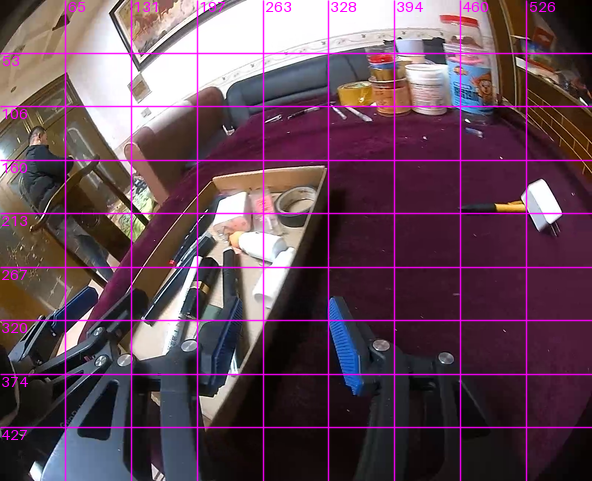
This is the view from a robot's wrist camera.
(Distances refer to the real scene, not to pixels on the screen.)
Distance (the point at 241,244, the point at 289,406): 166 millimetres
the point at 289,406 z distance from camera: 138 millimetres
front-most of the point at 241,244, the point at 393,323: the point at 393,323
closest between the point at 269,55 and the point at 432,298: the point at 432,298
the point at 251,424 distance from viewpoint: 134 millimetres
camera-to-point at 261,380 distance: 158 millimetres
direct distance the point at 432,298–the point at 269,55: 1805 millimetres
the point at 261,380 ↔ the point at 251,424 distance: 40 millimetres
